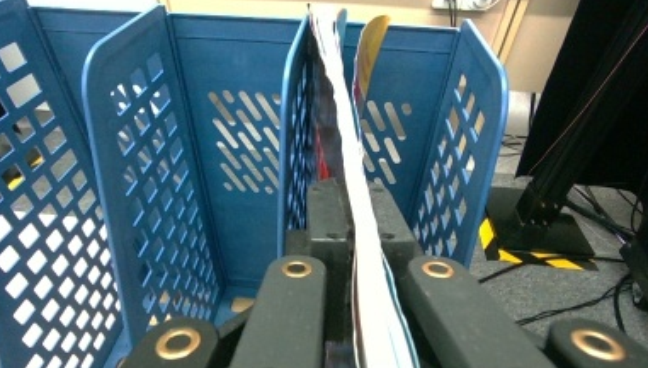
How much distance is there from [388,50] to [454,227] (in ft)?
0.347

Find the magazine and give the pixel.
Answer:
(352, 152)

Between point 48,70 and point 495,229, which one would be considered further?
point 495,229

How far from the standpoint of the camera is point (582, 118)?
1.048 m

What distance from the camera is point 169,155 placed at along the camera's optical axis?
0.734ft

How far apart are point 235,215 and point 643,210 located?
51.53 inches

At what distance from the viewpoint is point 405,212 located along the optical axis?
0.281 metres

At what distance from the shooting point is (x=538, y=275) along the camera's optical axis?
1171mm

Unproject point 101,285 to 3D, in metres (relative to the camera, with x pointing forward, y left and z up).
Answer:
(0.296, 0.183, -0.083)

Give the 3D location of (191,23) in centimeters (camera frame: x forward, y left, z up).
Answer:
(20.7, 7.5, 9.1)

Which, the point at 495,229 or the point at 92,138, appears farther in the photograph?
the point at 495,229

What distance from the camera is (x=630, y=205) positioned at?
1.410m

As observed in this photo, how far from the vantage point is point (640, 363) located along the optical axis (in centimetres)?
5.3

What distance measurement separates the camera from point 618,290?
1.116 m

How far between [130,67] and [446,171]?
0.172m

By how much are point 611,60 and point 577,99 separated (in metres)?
0.128

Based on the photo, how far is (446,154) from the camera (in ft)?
0.686
